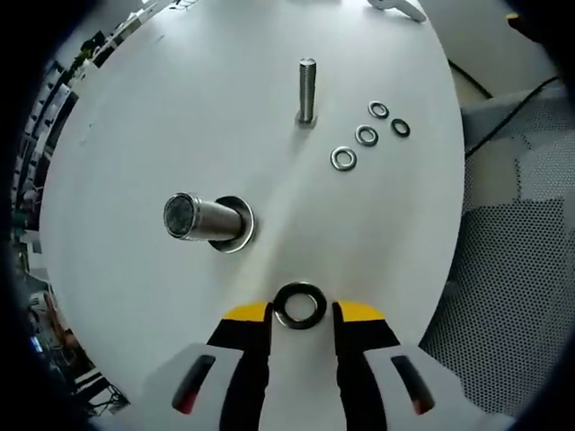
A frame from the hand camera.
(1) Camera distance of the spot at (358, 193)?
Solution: Roughly 5.2 in.
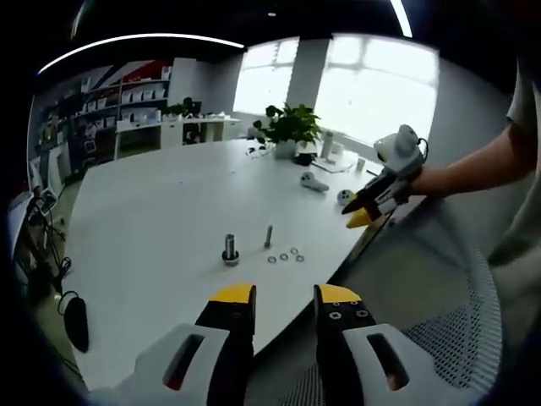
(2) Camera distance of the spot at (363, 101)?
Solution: Roughly 83.8 in.
